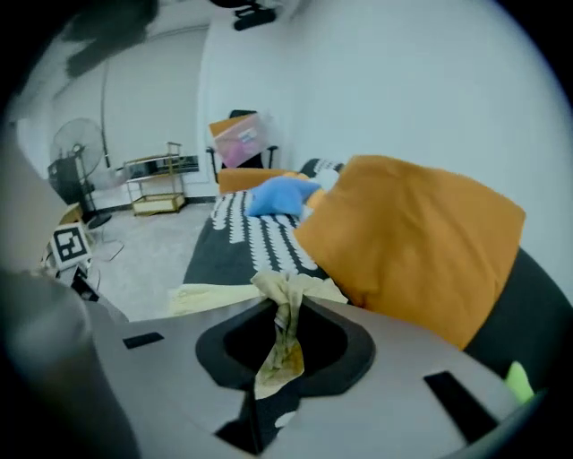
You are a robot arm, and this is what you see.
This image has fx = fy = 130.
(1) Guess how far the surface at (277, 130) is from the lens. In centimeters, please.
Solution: Estimated at 134.0 centimeters.
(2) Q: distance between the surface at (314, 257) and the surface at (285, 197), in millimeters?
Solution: I get 278 millimeters.
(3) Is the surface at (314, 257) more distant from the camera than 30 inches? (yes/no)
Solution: No.
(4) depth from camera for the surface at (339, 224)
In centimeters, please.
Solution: 31.2 centimeters.
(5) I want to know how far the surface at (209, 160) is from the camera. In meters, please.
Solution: Looks like 1.363 meters.
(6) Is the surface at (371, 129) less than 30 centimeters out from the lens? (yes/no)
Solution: No.
